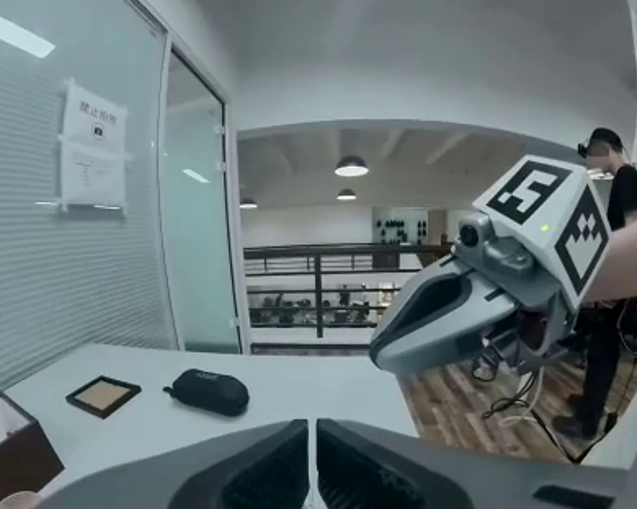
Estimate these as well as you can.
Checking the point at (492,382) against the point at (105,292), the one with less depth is the point at (105,292).
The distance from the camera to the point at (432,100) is 7 ft.
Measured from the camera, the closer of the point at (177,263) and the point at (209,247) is the point at (177,263).
